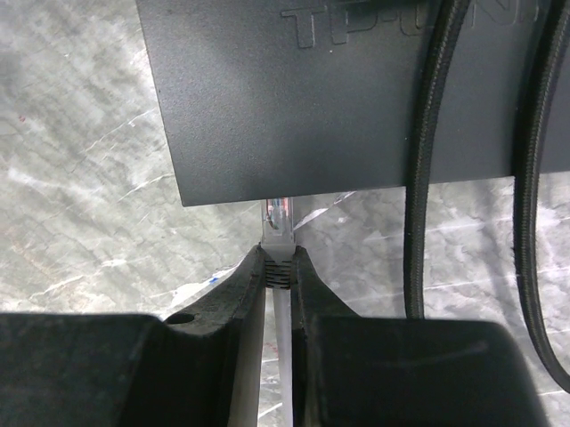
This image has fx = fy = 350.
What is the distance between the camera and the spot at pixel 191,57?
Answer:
~10.1 centimetres
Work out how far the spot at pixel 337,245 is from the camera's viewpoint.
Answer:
~15.0 centimetres
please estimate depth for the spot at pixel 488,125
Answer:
~10.4 centimetres
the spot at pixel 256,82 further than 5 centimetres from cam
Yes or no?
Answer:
yes
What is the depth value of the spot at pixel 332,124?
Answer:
~10.6 centimetres
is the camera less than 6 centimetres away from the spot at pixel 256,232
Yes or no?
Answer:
no
